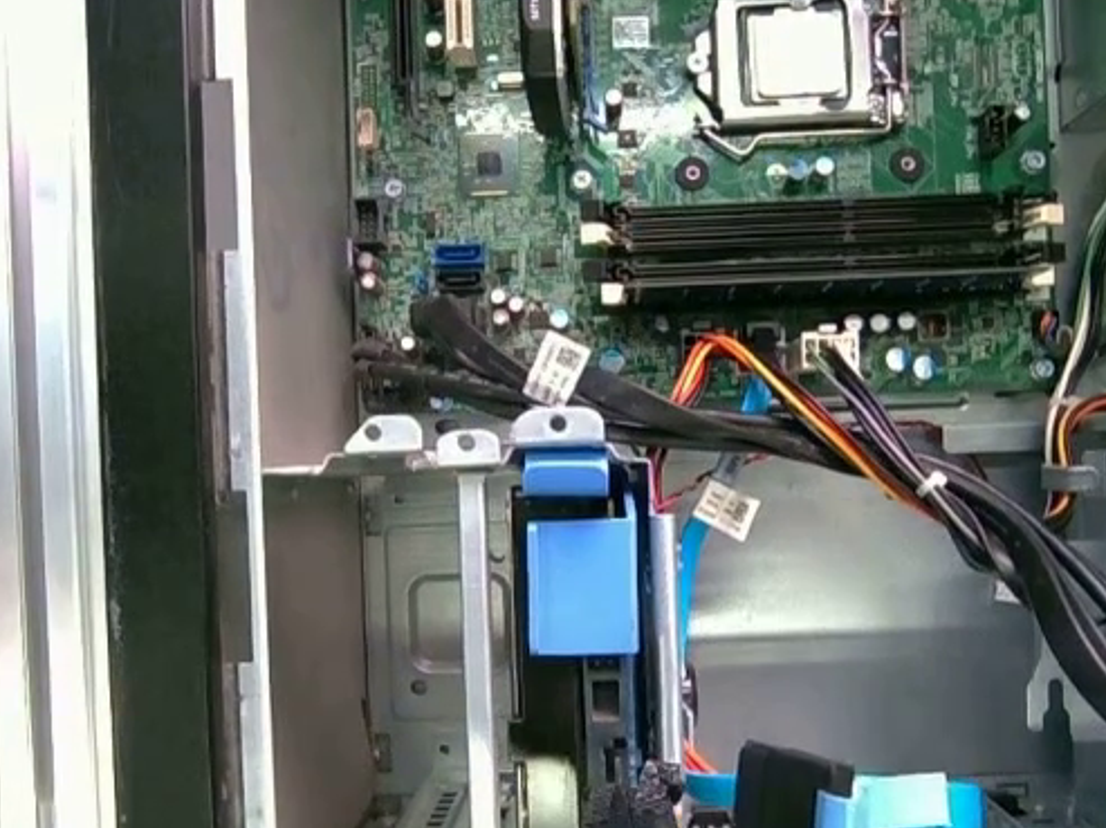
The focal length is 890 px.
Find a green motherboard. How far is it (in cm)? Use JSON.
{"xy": [452, 160], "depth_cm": 31.2}
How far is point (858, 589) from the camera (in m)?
0.325
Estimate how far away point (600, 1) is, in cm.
31.2
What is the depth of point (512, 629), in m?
0.176
